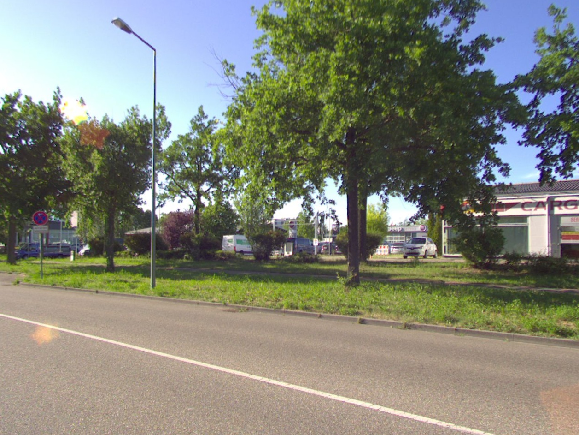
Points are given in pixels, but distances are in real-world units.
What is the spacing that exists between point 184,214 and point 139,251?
1935cm

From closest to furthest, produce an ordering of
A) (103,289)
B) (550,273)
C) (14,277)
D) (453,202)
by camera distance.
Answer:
(453,202)
(103,289)
(550,273)
(14,277)

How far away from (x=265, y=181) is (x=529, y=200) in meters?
21.5

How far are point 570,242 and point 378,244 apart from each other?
1175cm

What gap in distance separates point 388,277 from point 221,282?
7.00 m

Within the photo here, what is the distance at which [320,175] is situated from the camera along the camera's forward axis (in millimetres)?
17569

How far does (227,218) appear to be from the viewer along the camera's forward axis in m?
57.8

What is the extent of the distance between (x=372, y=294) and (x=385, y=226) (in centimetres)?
2155

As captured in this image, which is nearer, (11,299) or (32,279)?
(11,299)

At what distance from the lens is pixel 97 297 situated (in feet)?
50.2

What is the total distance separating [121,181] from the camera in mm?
20657

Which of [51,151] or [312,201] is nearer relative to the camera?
[312,201]

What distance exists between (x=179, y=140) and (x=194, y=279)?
12.5 meters

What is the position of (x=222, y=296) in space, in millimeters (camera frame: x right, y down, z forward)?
(-2019, 2304, 13677)

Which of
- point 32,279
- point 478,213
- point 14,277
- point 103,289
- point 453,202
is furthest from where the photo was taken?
point 14,277

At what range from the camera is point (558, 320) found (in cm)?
896

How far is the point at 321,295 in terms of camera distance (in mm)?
12127

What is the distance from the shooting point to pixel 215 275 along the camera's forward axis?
20.9 meters

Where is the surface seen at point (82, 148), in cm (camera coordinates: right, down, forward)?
(-910, -294, 1982)

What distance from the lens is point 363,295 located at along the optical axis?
12582 millimetres

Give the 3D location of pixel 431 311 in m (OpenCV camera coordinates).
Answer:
(3.07, 1.97, 10.07)

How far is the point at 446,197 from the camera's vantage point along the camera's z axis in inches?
438
